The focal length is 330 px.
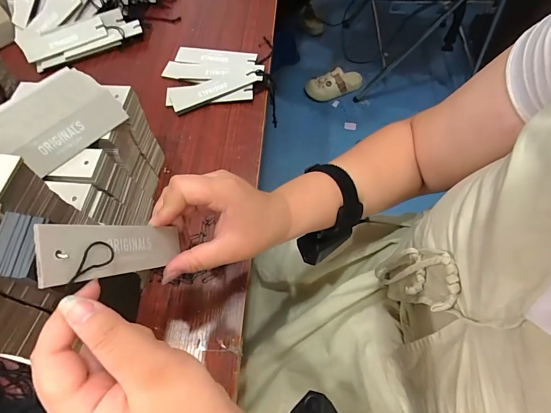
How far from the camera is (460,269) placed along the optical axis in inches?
9.42

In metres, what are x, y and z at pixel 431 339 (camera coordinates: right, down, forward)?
(0.121, 0.103, 0.253)

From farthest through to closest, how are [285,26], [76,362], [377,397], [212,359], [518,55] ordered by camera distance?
[285,26]
[377,397]
[212,359]
[518,55]
[76,362]

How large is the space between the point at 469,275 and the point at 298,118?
1.20 m

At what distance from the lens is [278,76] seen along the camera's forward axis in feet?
4.58

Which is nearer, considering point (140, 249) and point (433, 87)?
point (140, 249)

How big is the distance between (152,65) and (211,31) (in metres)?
0.11

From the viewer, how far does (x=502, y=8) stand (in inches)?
40.39

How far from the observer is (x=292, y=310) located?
531 millimetres

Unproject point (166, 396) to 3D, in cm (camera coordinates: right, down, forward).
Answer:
(-5.3, 9.2, 15.8)

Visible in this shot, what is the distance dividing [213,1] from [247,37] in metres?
0.13

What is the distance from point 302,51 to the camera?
58.76 inches

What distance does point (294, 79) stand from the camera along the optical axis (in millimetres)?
1423

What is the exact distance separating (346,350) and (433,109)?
31.2cm

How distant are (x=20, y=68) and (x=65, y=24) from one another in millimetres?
101

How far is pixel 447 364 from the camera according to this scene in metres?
0.23

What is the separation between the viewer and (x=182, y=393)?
0.16 metres

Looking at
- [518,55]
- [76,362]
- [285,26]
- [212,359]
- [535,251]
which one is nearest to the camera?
[76,362]

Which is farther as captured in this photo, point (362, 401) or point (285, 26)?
point (285, 26)

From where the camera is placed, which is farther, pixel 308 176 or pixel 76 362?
pixel 308 176

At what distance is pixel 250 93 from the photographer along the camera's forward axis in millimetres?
473

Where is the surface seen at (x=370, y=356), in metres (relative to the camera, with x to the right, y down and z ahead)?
(0.116, 0.182, 0.397)

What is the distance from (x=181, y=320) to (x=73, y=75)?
27.3 centimetres
